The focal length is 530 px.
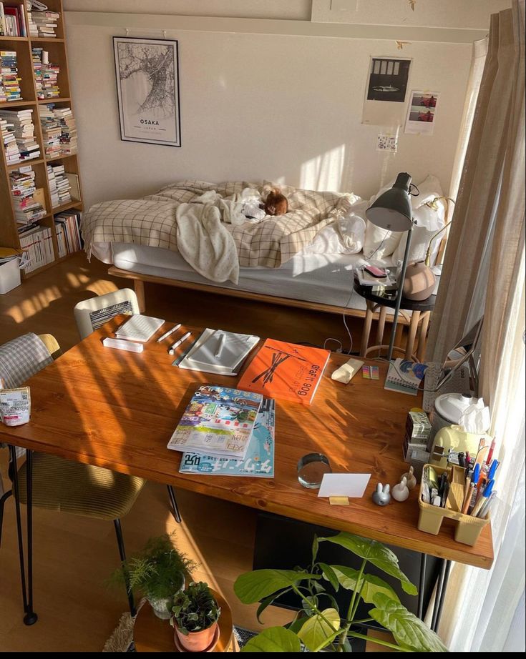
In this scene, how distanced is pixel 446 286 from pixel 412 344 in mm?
833

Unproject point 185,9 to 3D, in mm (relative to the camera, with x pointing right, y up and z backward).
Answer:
(-638, 2643, -4379)

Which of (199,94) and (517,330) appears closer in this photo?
(517,330)

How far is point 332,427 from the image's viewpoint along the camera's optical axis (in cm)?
156

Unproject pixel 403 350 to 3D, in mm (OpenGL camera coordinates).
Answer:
(807, -121, -3037)

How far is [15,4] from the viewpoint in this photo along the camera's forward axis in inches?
157

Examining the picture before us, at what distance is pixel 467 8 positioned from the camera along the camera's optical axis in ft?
12.5

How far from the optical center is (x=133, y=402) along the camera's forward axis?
164cm

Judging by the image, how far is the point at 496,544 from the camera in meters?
1.21

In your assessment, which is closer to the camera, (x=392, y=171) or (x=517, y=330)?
(x=517, y=330)

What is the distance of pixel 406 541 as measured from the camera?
121cm

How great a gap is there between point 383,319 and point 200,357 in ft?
4.67

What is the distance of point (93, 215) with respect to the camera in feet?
12.3

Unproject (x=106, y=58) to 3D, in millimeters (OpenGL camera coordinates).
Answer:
(-1373, 2390, -4668)

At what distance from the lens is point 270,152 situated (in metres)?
4.60

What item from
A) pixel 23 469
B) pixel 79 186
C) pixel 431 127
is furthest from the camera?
pixel 79 186

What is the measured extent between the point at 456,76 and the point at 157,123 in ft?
8.28

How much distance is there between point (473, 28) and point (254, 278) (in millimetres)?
2456

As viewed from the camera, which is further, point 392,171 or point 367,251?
point 392,171

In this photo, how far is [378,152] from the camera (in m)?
4.32

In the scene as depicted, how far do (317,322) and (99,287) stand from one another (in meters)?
1.73

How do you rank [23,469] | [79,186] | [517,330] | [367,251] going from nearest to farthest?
[517,330] → [23,469] → [367,251] → [79,186]

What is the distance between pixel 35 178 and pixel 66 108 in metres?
0.81
